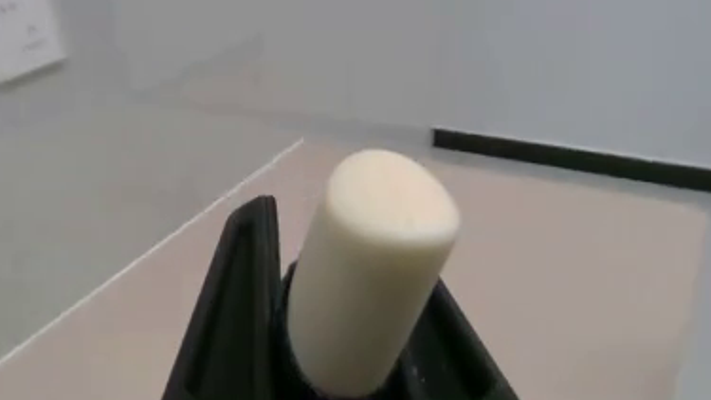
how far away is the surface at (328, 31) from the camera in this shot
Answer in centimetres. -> Estimated at 109.7 centimetres.
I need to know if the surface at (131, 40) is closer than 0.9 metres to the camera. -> yes
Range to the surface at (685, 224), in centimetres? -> About 84.5 centimetres.
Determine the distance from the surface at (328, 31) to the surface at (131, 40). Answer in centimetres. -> The distance is about 46.6 centimetres.
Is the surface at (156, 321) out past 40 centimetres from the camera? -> yes
